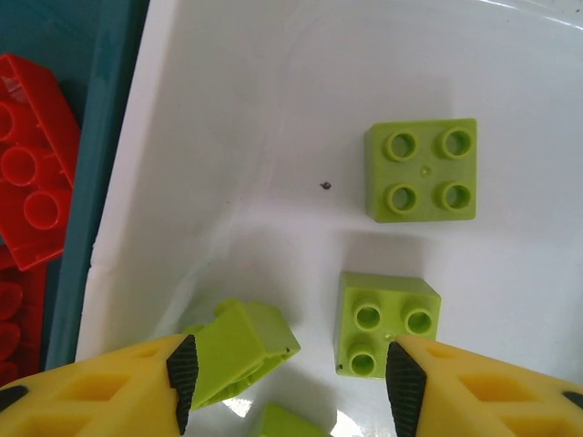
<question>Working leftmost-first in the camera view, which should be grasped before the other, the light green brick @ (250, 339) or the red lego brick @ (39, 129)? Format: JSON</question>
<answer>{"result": "the red lego brick"}</answer>
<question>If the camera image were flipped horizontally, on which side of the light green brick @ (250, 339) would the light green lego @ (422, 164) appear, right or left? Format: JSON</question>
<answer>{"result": "left"}</answer>
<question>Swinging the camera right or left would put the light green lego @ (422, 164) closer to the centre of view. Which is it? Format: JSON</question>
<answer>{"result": "right"}</answer>
